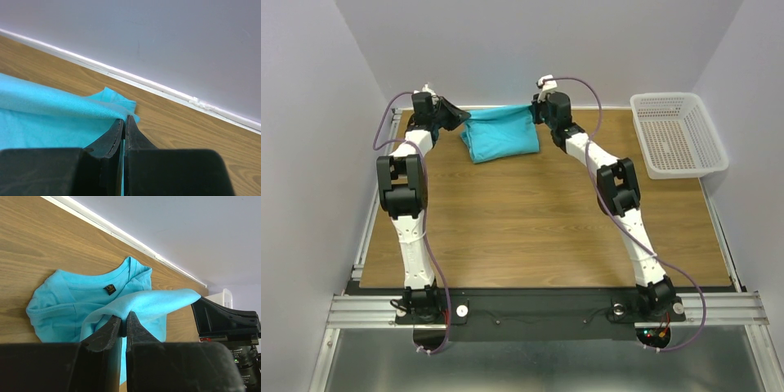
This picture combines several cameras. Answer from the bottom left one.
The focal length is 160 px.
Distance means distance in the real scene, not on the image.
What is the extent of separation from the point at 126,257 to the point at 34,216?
0.171m

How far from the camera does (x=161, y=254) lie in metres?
0.437

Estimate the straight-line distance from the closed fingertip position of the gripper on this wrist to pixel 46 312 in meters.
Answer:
0.102

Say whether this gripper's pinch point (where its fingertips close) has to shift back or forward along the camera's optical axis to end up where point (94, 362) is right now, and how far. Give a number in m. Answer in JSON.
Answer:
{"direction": "back", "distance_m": 0.102}

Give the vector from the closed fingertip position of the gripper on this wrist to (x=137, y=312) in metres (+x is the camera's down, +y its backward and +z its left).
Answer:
(-0.001, -0.005, -0.011)

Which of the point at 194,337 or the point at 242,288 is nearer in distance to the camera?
the point at 194,337

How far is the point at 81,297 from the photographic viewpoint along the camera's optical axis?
237 millimetres

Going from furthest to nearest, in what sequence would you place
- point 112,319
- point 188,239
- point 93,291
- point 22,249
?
point 188,239 > point 93,291 > point 22,249 > point 112,319

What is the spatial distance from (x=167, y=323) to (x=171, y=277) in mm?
138

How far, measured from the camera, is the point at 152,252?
1.352 feet

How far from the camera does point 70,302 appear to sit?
217 millimetres

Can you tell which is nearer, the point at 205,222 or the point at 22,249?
the point at 22,249

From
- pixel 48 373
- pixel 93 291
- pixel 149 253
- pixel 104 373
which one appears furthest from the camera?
pixel 149 253

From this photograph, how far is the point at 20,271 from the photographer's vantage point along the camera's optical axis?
179 mm

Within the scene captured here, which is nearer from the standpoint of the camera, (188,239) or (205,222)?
(205,222)

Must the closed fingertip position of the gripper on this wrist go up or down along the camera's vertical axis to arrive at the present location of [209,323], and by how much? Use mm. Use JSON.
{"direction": "down", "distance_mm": 36}

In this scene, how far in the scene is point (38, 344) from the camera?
34 millimetres

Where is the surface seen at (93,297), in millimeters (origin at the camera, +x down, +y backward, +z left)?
(2, -252, 60)

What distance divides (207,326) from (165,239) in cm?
20.3

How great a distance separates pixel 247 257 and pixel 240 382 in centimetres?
51.8

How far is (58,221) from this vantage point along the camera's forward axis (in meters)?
0.214

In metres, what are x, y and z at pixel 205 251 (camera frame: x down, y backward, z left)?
(-0.115, -0.408, -0.189)

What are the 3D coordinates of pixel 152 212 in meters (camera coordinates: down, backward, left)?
(-0.137, -0.259, -0.035)

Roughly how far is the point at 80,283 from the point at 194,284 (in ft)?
1.812

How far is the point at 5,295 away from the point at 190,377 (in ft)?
0.660

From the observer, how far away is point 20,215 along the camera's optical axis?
180 millimetres

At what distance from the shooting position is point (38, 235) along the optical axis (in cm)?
19.4
